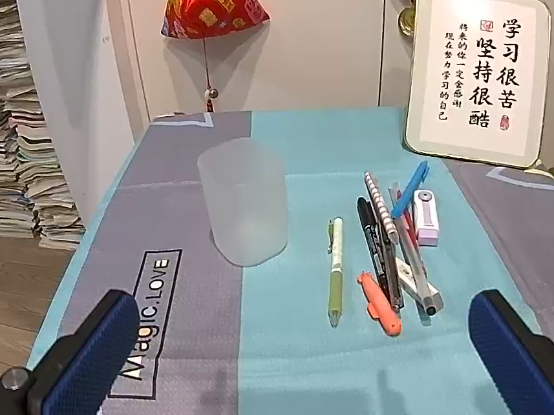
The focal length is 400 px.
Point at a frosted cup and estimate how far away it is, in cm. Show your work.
Position in the image: (259, 223)
Edges: (235, 139), (261, 262)
Apparent size = √((261 - 235)² + (262 - 139)²) = 126 px
Actual size ≈ 11.4 cm
Distance from the camera = focal length × actual size / apparent size = 400 × 11.4 / 126 = 36.2 cm
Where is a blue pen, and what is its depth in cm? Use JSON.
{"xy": [421, 174], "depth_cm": 45.7}
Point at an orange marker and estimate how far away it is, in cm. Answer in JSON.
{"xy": [381, 311], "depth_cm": 30.1}
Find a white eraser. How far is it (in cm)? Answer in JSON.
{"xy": [424, 206], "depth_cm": 40.5}
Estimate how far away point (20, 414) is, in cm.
5.0
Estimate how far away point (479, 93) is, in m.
0.482
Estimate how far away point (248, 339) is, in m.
0.291
